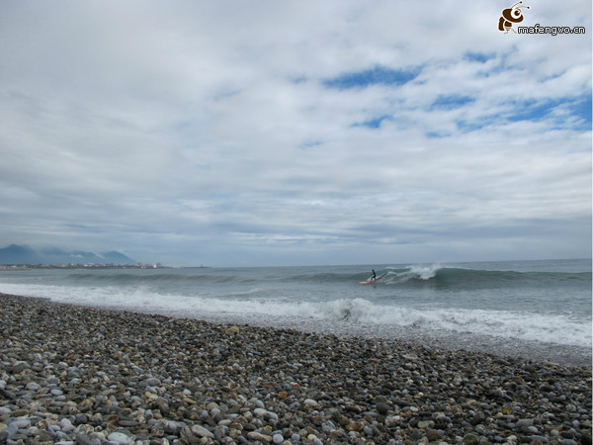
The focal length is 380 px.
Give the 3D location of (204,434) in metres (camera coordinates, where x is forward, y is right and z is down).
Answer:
(3.69, -0.89, 2.05)

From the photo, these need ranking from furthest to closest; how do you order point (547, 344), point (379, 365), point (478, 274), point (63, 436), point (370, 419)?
point (478, 274)
point (547, 344)
point (379, 365)
point (370, 419)
point (63, 436)

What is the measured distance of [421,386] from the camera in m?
5.94

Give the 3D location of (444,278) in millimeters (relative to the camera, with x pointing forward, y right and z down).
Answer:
(32719, 12658, 4784)

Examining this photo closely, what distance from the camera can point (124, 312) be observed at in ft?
43.0

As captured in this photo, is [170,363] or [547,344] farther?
[547,344]

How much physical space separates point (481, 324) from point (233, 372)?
9184mm

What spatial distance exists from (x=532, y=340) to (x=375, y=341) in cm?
429

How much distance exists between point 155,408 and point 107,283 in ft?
140

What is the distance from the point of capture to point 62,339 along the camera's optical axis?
7.79 m

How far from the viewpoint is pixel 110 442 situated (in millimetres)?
3266

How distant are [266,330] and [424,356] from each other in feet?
13.3

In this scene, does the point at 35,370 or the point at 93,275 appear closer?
the point at 35,370

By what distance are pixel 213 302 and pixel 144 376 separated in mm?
13741

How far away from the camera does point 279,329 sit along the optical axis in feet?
34.1

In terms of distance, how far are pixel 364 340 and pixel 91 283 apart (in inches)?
1599

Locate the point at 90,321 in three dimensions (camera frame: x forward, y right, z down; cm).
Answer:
(1064, -574, 277)

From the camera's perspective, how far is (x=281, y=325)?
12234mm

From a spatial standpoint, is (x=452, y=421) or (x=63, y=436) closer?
(x=63, y=436)

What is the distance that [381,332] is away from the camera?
11.3 m

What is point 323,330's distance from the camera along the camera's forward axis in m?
11.4

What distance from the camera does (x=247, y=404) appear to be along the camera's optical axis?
4754mm

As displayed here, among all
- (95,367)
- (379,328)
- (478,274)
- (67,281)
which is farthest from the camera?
(67,281)
